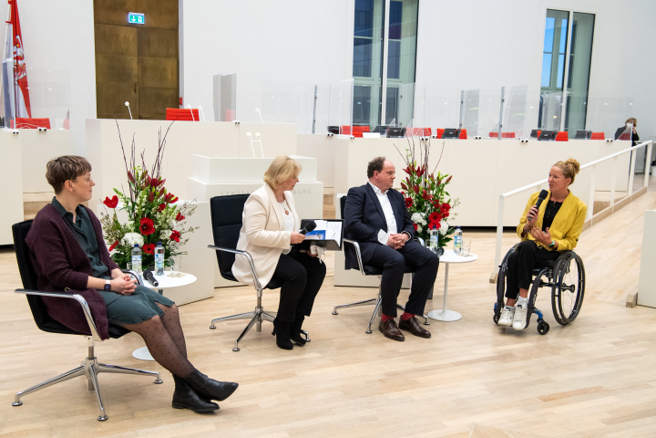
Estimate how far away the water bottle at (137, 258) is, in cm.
374.0
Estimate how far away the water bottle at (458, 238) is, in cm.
488.3
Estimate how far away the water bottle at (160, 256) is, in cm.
379.7
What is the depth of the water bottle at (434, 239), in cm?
478.9
